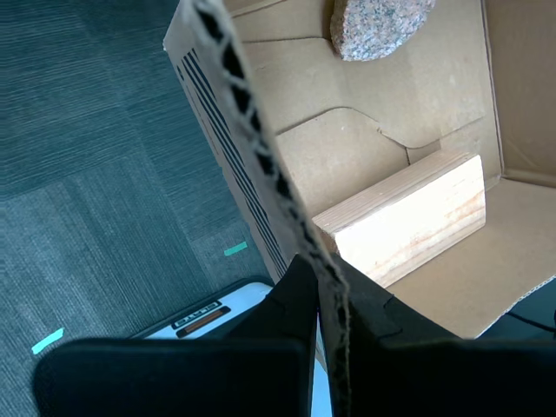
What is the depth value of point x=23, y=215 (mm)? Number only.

273

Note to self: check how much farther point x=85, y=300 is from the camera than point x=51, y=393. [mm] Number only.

265

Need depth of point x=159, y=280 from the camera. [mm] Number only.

339

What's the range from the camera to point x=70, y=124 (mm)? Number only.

285

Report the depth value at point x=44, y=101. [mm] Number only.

270

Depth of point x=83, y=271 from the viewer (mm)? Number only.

302

